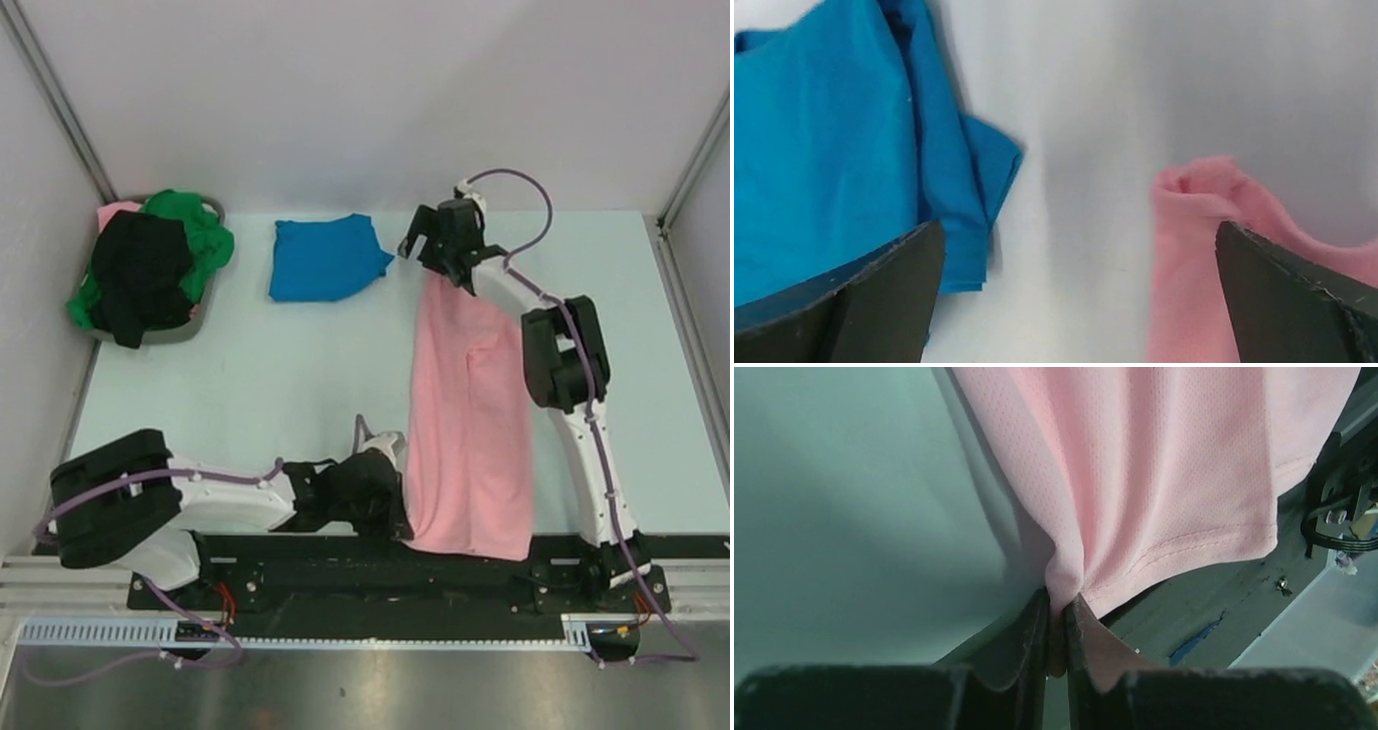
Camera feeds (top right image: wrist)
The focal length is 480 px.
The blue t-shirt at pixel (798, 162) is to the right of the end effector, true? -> No
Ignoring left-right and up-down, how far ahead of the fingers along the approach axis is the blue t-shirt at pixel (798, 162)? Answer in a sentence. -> The fingertips would draw even with the blue t-shirt at pixel (798, 162) after a forward move of 7.4 cm.
